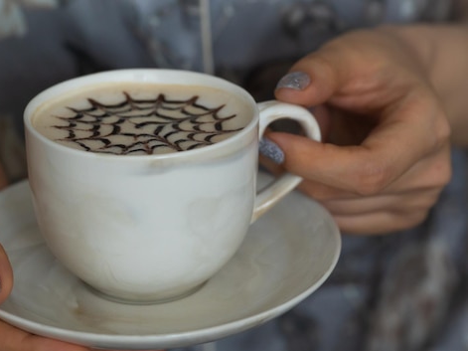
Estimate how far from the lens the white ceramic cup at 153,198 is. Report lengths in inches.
15.8 in.
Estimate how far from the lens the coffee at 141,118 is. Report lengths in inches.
17.7 in.
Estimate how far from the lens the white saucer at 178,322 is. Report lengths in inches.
16.6 in.
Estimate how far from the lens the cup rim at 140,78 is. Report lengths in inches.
18.6 in.
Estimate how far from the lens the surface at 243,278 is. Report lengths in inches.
17.8 in.
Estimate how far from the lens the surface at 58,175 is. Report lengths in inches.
16.1 in.
